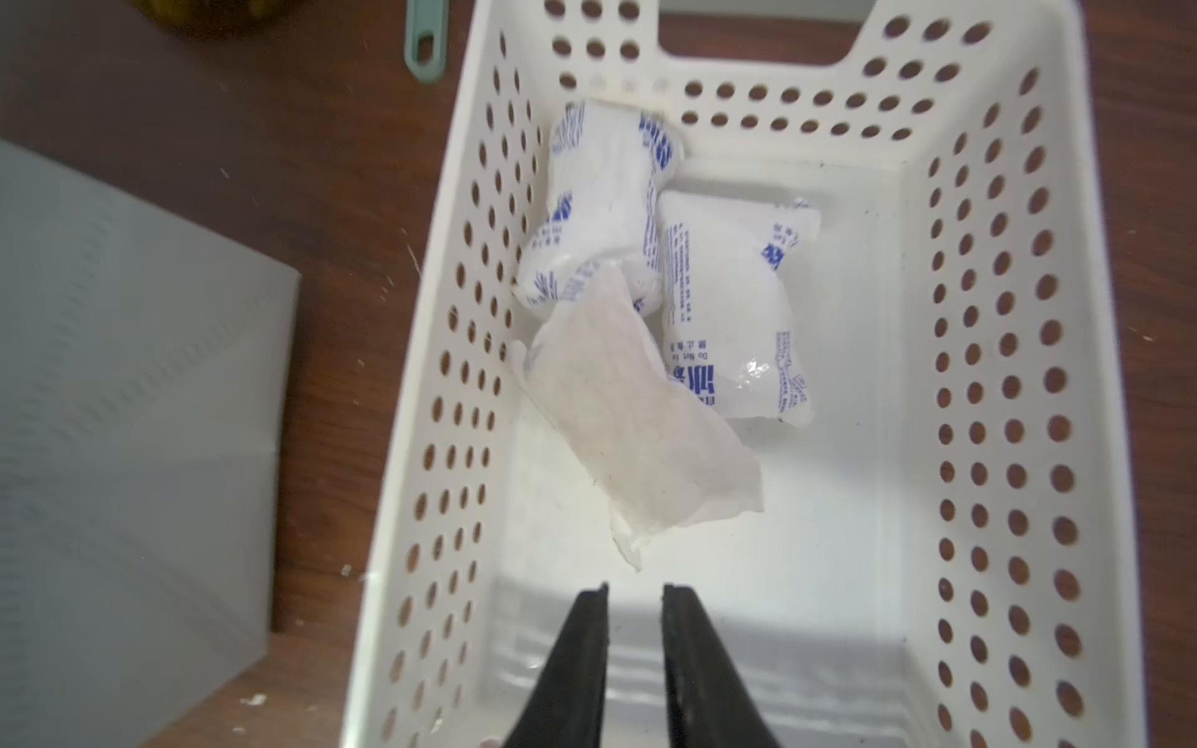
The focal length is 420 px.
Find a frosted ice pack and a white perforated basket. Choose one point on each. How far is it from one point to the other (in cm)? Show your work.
Frosted ice pack: pixel (729, 351), depth ≈ 18.2 cm
White perforated basket: pixel (920, 601), depth ≈ 18.4 cm
Gap in the image plane ≈ 13.2 cm
Depth gap = 18.4 - 18.2 = 0.2 cm
Distance = √(gap in the image plane² + depth gap²) = √(13.2² + 0.2²) = 13.2 cm
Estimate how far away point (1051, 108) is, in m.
0.146
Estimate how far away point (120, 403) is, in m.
0.136
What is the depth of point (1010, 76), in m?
0.165
